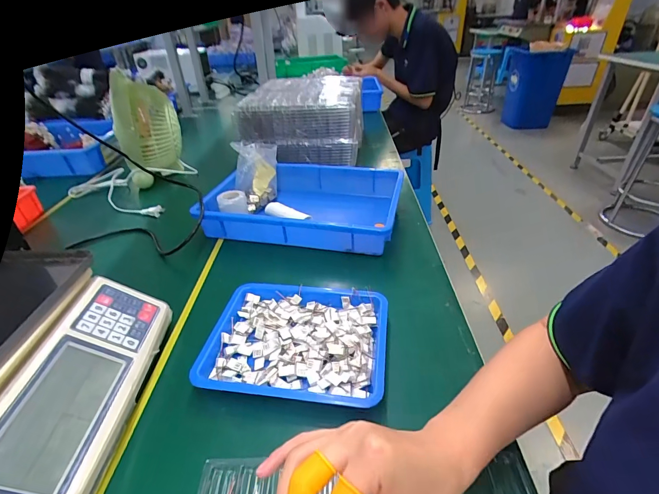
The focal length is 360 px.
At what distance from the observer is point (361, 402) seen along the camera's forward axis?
36.3 cm

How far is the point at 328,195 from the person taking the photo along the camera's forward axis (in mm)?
795

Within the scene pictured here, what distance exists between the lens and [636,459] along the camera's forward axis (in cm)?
20.9

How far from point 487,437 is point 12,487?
375 millimetres

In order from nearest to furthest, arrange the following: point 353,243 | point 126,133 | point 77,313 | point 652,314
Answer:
point 652,314, point 77,313, point 353,243, point 126,133

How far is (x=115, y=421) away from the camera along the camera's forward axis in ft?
1.162

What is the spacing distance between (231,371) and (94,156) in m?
0.849

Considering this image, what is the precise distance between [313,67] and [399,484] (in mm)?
2221

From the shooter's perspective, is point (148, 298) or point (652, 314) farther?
point (148, 298)

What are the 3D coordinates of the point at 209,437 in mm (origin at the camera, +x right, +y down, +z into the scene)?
(-127, 203, 379)

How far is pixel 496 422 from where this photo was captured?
282mm

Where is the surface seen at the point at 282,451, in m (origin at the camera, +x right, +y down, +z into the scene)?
(-0.034, 0.148, 0.258)

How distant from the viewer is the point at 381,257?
2.035 feet

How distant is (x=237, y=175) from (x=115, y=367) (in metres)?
0.456

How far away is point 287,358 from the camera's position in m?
0.426

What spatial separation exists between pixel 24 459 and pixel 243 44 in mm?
2752

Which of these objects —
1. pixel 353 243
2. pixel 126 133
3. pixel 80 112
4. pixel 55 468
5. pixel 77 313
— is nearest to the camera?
pixel 55 468

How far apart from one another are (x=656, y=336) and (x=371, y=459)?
19.6 cm

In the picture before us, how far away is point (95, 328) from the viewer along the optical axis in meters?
0.407

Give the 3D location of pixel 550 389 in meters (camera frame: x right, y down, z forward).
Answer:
(0.202, 0.130, 0.325)

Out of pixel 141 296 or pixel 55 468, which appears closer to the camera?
pixel 55 468

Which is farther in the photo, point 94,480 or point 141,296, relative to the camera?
point 141,296

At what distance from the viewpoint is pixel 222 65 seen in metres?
2.558
